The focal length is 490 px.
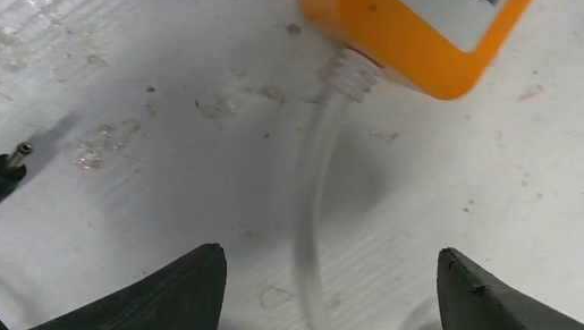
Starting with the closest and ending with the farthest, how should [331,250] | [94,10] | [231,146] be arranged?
[94,10] → [231,146] → [331,250]

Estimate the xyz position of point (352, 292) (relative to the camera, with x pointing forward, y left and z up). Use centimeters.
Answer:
(19.0, -2.4, -5.0)

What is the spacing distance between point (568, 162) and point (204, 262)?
0.501 ft

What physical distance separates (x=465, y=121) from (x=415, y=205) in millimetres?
36

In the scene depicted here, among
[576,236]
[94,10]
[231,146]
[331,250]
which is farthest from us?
[576,236]

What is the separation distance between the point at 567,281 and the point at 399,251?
0.309 ft

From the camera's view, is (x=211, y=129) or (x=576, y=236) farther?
(x=576, y=236)

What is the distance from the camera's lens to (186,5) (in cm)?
14.4

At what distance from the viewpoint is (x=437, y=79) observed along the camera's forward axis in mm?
132

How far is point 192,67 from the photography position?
150 millimetres

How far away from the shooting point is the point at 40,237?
0.517ft

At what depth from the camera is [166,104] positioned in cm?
15.2

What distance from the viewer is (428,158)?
0.177 m

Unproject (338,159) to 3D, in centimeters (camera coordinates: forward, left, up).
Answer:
(17.0, -1.7, 0.2)

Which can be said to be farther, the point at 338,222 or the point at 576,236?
the point at 576,236

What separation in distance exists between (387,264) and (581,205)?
0.093 m

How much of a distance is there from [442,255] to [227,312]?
0.282ft

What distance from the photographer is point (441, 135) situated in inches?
6.89

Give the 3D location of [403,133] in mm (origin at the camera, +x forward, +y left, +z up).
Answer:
(171, -40, 11)

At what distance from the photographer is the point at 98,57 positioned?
0.144 metres

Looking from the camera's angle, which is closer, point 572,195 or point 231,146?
point 231,146

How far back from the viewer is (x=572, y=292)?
21.9 centimetres

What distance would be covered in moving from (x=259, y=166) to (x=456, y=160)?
0.074 meters
